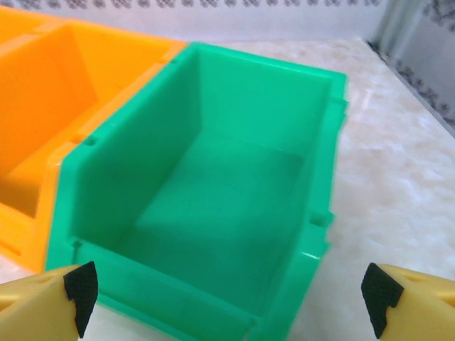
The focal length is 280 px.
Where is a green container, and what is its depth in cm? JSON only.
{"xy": [121, 185], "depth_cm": 16.8}
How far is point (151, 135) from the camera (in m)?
0.183
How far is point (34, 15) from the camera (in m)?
0.244
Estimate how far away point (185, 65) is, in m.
0.201
